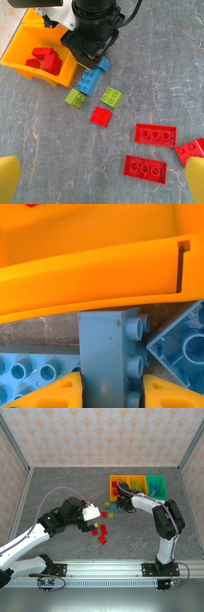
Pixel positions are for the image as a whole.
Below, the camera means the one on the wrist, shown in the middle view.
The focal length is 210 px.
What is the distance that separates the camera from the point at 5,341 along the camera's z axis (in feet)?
0.436

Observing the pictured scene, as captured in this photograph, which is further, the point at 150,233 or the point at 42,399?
the point at 150,233

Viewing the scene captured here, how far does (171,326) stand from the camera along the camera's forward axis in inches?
3.40

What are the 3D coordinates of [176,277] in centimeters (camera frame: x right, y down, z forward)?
(2.4, -0.9, 6.6)

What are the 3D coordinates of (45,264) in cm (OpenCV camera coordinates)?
(-2.0, -1.5, 7.4)

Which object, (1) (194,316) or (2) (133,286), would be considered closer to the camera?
(2) (133,286)

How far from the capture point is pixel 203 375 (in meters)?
0.092

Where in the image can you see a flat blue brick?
(24, 369)

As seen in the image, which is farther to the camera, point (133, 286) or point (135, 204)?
point (135, 204)

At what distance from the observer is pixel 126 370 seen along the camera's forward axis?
3.13 inches

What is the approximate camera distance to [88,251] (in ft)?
0.234

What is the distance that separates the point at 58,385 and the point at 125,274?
4.9 centimetres

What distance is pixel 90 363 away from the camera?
80 millimetres

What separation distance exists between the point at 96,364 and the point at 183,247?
0.052 m

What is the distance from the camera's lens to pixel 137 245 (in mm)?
65

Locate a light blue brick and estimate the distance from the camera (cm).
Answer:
[109, 362], 7.8 cm

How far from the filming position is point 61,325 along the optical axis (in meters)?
0.122

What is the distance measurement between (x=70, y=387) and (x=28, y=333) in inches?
2.45

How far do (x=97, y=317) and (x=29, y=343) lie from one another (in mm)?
69
